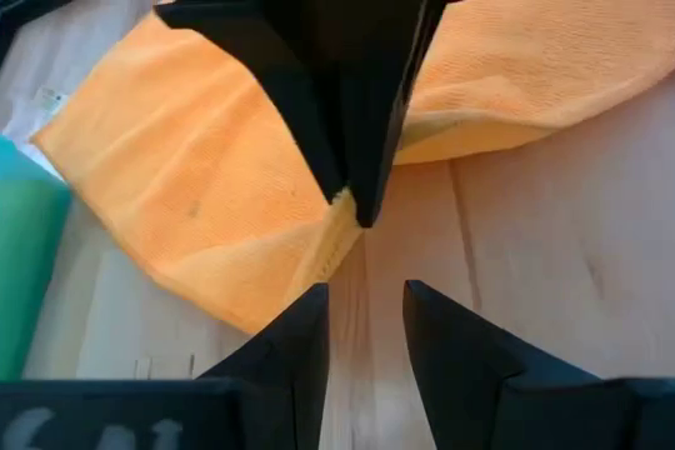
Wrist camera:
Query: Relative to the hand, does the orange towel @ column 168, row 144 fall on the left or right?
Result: left
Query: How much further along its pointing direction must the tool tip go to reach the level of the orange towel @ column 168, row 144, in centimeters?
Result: ~16.5 cm
